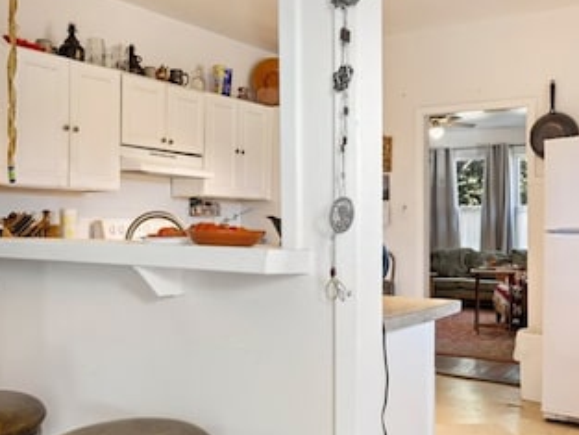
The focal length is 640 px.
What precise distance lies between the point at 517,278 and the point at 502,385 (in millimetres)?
2329

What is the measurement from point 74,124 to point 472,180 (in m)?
7.15

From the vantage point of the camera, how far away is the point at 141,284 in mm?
1891

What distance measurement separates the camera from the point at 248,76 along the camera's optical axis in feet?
16.9

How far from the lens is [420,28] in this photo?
476cm

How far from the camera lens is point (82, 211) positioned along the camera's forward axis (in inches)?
150

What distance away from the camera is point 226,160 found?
4.46 meters

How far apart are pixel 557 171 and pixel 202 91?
7.53 feet

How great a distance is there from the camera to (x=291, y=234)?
1564 mm

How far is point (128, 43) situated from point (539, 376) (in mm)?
3430

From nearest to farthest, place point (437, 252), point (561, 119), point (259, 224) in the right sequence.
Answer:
point (561, 119)
point (259, 224)
point (437, 252)

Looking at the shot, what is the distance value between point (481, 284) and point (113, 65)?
5.62 meters

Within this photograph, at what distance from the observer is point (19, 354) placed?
87.1 inches

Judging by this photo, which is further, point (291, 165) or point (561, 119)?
point (561, 119)

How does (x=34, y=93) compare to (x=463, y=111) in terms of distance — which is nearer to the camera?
(x=34, y=93)

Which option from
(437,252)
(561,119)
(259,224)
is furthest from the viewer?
(437,252)

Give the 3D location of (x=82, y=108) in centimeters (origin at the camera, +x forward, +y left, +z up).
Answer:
(343, 111, 58)

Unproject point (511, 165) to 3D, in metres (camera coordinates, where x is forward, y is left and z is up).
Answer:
(8.96, -3.11, 0.72)

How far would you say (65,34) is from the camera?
11.9 feet

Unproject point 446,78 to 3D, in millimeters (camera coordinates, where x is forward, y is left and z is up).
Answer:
(4721, -1159, 1022)

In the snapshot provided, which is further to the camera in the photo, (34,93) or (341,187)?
(34,93)

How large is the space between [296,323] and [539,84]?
345cm

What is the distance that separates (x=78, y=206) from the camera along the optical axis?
379 cm
